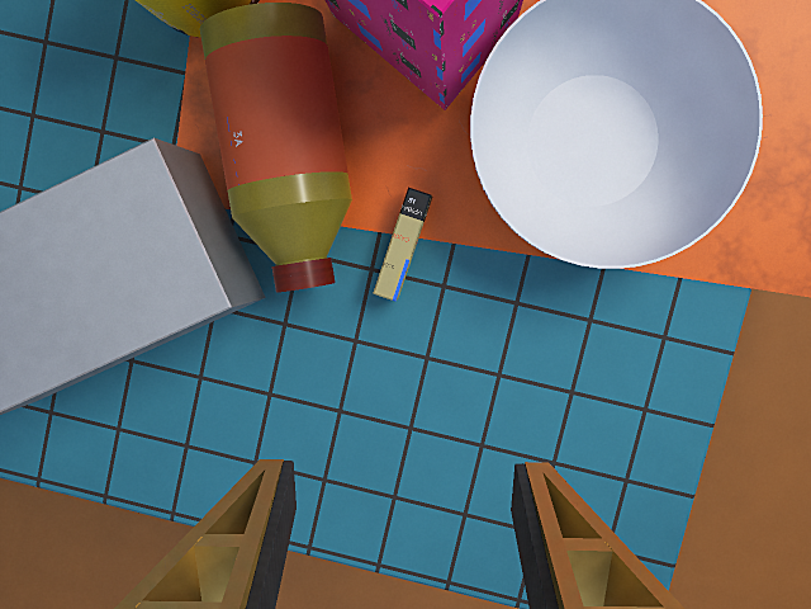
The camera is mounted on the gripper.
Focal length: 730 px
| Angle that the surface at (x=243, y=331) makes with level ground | 0 degrees |
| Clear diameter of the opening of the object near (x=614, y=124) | 0.126 meters |
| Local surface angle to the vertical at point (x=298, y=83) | 55 degrees |
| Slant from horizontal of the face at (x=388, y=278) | 0 degrees |
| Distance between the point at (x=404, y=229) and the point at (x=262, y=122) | 0.087 meters |
